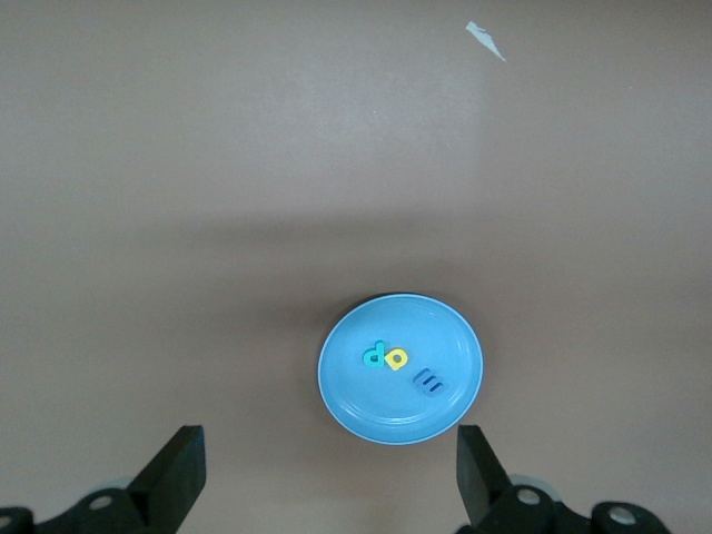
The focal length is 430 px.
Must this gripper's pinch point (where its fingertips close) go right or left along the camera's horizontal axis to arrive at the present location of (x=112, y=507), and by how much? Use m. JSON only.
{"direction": "left", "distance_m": 0.048}

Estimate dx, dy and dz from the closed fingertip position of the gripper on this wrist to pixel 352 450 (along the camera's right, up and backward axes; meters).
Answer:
(0.001, -0.173, -0.402)

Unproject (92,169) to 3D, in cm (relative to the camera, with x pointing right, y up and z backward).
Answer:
(-28.7, 11.0, -46.0)

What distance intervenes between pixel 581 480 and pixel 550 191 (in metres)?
0.409

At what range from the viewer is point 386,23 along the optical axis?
43.8 cm

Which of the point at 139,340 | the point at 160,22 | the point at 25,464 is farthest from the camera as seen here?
the point at 25,464

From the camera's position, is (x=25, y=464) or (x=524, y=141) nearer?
(x=524, y=141)

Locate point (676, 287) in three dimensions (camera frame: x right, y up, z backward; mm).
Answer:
(394, -20, -530)

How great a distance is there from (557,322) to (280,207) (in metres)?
0.364

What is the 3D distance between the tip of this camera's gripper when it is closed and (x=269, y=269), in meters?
0.353

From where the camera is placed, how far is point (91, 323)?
19.84 inches

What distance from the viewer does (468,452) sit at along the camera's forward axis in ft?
0.430

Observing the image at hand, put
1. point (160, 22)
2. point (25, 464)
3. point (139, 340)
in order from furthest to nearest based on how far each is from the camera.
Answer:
point (25, 464)
point (139, 340)
point (160, 22)

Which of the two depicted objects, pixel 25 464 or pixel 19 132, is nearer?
pixel 19 132

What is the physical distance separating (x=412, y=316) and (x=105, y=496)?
0.431 m

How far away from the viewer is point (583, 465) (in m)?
0.593

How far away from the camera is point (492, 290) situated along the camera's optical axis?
1.703 feet

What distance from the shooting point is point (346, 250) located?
19.59 inches

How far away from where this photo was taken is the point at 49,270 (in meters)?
0.486

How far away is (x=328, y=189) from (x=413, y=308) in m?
0.170

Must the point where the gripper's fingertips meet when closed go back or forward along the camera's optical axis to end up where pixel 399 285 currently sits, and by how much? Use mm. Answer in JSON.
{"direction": "forward", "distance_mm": 347}

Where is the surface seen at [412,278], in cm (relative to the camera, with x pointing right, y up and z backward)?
(6.2, -0.8, -51.0)

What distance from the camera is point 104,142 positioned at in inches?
17.87

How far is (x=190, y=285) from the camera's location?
499 mm

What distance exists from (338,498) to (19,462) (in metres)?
0.412

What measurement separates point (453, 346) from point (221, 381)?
288 mm

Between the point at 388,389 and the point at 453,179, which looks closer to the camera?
the point at 453,179
